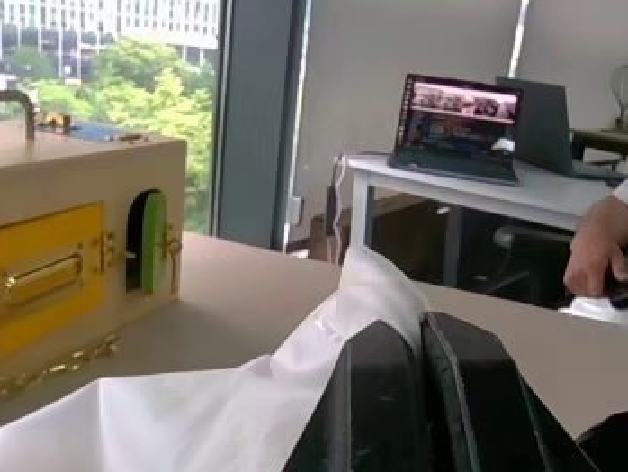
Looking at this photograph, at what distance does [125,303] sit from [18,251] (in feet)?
0.40

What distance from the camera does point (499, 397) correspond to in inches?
2.79

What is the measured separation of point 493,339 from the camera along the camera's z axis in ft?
0.28

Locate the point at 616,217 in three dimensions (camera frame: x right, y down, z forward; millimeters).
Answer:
(429, -26, 996)

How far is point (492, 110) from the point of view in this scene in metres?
1.17

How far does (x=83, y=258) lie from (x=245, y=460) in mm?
382

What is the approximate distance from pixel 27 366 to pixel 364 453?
403 millimetres

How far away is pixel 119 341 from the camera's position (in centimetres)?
50.5

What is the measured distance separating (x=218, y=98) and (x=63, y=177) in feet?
2.51

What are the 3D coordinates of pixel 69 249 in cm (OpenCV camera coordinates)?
(-14.8, 0.9, 44.0)

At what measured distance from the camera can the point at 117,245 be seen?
0.49 meters

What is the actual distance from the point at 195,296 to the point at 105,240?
6.08 inches

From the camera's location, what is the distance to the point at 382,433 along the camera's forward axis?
0.219ft

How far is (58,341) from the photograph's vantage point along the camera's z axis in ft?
1.46

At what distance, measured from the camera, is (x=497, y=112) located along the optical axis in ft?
3.85

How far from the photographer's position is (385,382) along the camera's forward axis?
7.4 cm

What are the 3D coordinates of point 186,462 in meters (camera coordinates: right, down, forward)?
(-0.019, 0.033, 0.102)
